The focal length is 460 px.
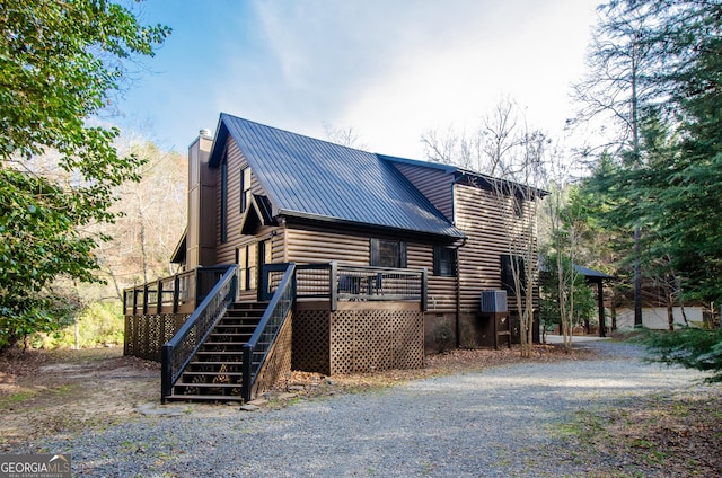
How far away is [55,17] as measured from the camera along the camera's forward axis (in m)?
6.66

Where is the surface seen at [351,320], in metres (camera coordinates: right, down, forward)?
(-0.23, 1.98, 11.07)

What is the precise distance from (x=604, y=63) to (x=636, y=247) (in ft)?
49.9

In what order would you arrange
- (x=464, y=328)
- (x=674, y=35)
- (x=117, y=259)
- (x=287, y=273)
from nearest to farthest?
(x=674, y=35)
(x=287, y=273)
(x=464, y=328)
(x=117, y=259)

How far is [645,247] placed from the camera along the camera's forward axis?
26.5 feet

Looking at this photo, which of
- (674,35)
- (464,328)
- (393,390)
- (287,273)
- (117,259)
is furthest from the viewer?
(117,259)

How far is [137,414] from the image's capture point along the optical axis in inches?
288

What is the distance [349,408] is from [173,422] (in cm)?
270

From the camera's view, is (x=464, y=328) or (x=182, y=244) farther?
(x=182, y=244)

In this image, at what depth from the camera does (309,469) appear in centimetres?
474

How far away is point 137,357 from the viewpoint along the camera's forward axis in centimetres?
1606

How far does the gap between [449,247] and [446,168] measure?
2900 millimetres

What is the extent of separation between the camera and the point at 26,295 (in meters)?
6.66

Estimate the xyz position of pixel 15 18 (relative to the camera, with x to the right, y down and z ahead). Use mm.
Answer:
(-4946, -3155, 6543)

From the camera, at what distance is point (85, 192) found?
25.3 ft

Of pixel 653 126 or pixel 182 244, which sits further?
pixel 182 244

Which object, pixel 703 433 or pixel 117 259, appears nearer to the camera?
pixel 703 433

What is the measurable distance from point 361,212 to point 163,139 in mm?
21241

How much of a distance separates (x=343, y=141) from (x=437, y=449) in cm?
3091

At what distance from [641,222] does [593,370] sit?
23.8 feet

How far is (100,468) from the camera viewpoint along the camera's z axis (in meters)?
4.77

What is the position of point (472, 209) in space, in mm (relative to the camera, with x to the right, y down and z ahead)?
(4228, -1138, 17406)

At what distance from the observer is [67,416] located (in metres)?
7.32
